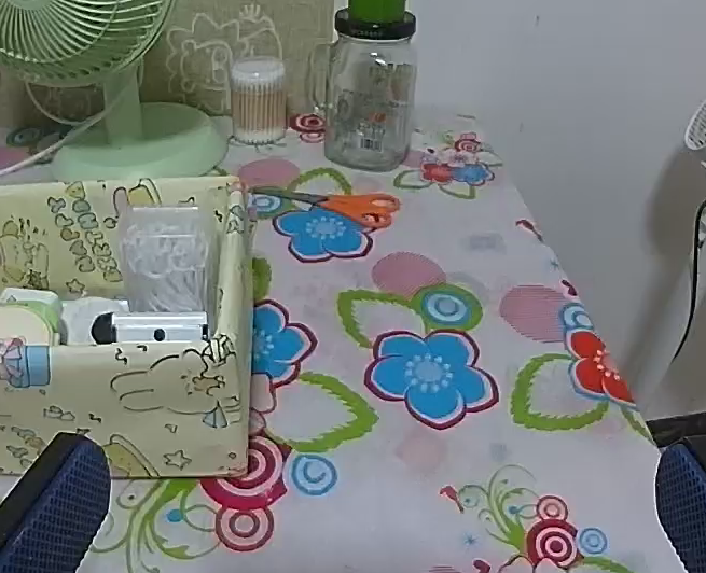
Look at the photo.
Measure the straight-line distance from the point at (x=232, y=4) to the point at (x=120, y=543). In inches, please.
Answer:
21.2 in
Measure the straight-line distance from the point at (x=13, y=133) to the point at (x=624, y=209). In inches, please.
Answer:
30.6 in
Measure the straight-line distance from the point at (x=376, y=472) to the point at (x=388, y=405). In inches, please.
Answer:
2.0 in
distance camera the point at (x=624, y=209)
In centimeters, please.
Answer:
84.6 cm
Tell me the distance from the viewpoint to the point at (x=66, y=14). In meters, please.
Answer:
0.421 m
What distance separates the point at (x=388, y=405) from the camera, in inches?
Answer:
15.1 in
